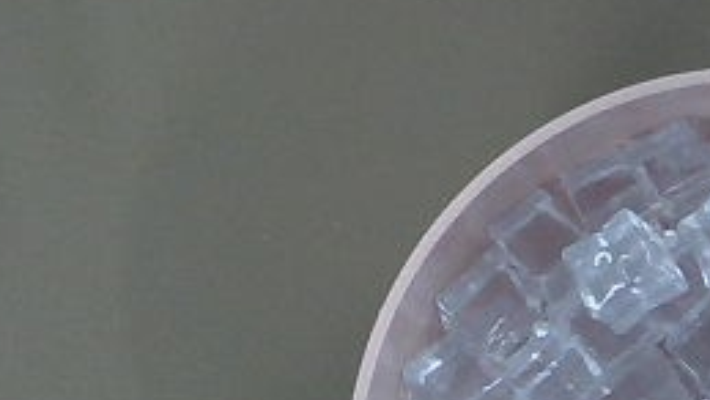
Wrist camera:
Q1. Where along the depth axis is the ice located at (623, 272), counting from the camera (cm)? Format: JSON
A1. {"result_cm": 33.8}

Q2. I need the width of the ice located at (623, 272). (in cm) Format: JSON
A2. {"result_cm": 2.5}

